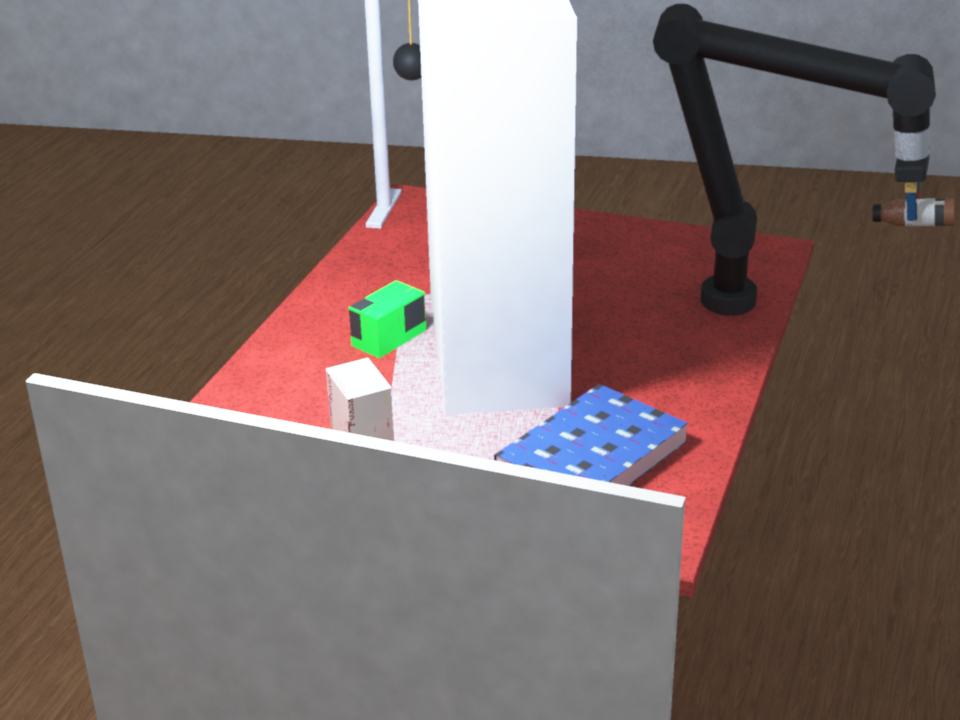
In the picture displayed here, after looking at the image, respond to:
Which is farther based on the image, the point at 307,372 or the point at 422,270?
the point at 422,270

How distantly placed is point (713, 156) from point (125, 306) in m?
2.37

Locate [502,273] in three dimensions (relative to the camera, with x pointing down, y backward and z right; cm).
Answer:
(-12.9, -223.1, 3.4)

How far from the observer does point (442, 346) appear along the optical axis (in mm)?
2294

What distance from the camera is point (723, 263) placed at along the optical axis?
2572 millimetres

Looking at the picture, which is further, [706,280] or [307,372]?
[706,280]

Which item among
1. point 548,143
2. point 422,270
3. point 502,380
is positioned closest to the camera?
point 548,143

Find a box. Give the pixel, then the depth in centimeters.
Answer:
[387,319], 248.2 centimeters

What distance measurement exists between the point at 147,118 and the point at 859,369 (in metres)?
2.79

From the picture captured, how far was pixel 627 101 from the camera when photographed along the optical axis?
507.3cm

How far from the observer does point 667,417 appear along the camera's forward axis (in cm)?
227.5

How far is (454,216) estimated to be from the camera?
85.62 inches

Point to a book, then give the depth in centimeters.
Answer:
[599, 439], 222.9 centimeters

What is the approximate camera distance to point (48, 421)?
2004 mm

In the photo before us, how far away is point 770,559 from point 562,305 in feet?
4.26

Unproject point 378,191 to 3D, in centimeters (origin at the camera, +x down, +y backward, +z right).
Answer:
(-33.1, -294.3, -19.9)

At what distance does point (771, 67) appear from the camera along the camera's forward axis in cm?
237.4

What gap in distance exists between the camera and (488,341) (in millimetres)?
2291

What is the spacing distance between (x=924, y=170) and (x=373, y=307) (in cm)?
91.7
